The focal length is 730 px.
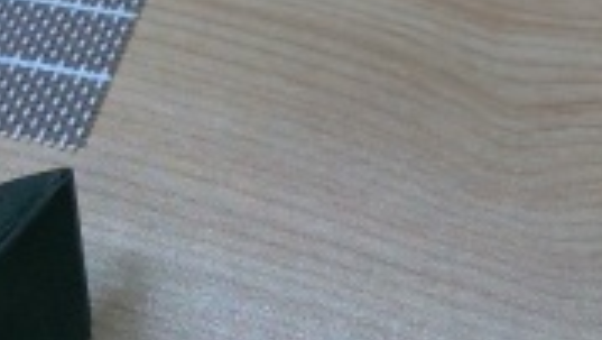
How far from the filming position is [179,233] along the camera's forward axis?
10.7 centimetres

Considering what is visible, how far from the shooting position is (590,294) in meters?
0.099

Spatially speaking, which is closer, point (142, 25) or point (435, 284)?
point (435, 284)

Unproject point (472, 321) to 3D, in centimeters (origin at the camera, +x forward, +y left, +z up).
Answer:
(9.9, -2.3, -2.1)

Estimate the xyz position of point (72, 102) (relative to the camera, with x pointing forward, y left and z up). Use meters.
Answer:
(0.118, 0.036, 0.011)

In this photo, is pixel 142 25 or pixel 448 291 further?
pixel 142 25

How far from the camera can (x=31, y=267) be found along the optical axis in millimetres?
76

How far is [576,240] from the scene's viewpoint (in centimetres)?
10.3

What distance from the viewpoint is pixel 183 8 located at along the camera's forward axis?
12.5cm

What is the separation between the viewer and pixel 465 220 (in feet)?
0.346

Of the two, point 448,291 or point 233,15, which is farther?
point 233,15

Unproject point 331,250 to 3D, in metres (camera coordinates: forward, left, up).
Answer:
(0.105, -0.004, -0.011)

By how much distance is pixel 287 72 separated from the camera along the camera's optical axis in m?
0.118

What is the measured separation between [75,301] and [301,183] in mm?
36

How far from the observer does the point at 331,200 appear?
108mm

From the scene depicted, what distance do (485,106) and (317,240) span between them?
34 millimetres

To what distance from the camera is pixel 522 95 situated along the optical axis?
114mm

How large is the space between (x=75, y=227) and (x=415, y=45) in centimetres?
6.2

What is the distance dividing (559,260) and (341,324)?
0.032 meters

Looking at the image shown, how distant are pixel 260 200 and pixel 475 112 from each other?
0.118 feet
